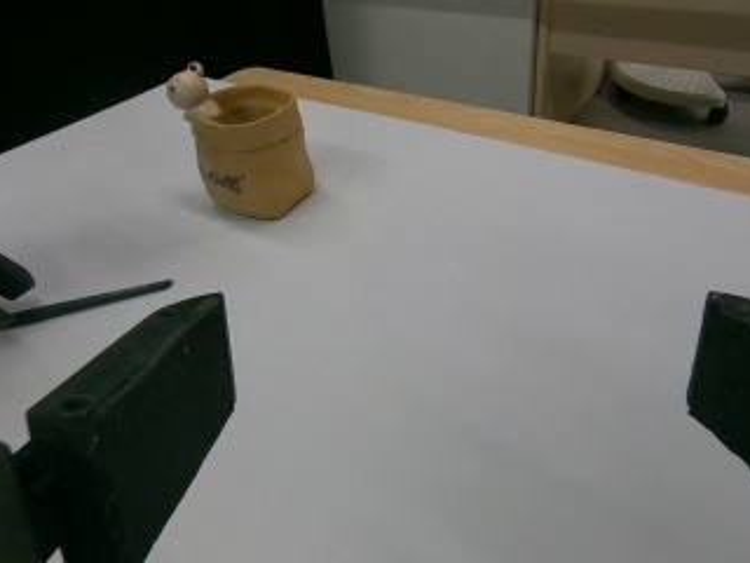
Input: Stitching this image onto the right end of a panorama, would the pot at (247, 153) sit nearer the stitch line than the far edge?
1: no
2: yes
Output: 2
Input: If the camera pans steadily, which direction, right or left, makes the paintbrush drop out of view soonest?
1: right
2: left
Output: 1
